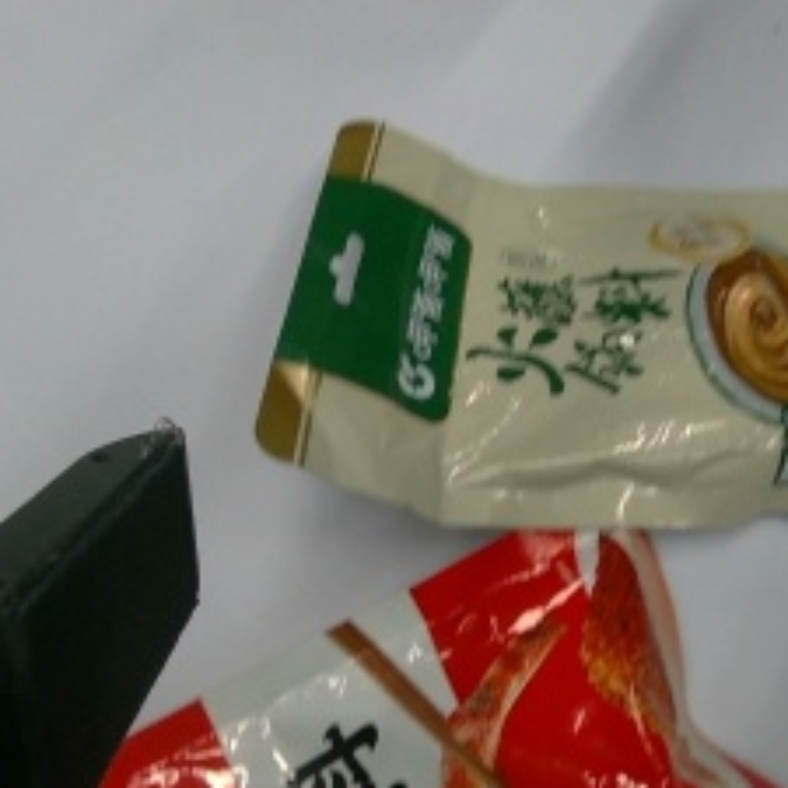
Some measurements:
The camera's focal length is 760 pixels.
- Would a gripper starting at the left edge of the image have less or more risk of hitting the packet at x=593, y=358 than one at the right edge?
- less
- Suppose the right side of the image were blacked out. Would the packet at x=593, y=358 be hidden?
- yes
